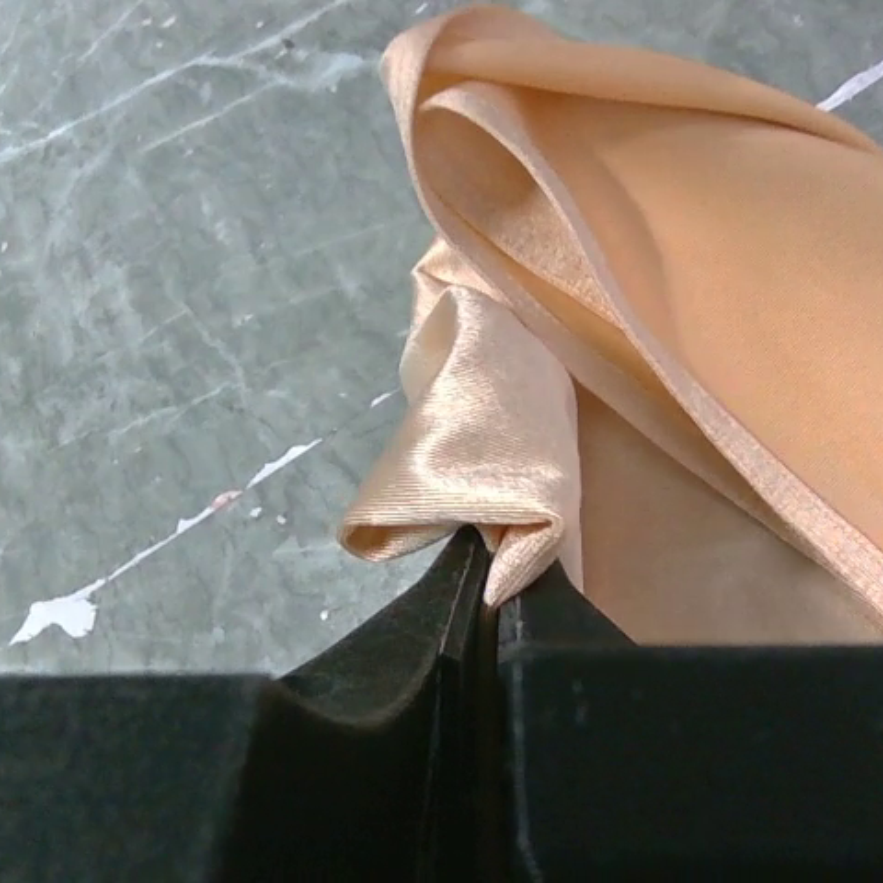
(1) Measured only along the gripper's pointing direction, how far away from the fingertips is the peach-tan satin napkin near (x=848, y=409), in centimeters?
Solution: 1.5 centimeters forward.
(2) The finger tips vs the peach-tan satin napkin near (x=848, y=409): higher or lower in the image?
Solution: The finger tips are lower in the image.
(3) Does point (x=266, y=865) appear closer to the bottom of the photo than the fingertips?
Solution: Yes.
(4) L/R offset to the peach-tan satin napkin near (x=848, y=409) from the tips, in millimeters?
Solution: It comes to 62 millimeters right.
